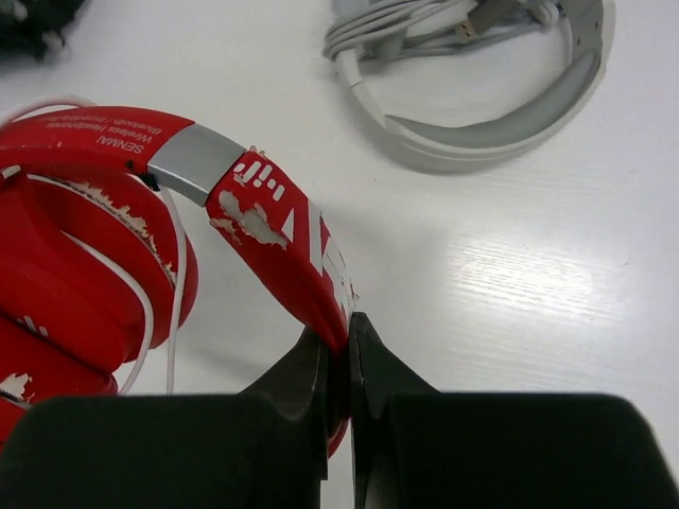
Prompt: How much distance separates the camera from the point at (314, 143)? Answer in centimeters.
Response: 34

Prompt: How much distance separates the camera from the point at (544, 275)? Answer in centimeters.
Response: 31

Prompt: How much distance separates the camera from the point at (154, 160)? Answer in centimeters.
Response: 9

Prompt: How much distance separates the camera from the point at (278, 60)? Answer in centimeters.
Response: 35

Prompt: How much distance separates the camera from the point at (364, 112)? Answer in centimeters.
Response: 28

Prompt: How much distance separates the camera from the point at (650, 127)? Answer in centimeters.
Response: 30

